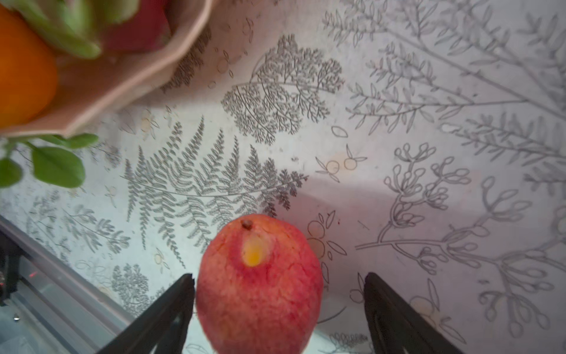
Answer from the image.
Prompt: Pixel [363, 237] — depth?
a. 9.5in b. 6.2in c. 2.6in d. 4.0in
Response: d

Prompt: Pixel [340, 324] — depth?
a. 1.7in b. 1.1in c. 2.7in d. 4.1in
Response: d

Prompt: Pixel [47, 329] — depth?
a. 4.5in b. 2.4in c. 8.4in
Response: c

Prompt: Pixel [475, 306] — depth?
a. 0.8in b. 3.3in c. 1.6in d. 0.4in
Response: b

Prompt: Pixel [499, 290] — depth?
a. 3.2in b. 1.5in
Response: a

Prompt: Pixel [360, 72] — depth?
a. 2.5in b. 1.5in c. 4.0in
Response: c

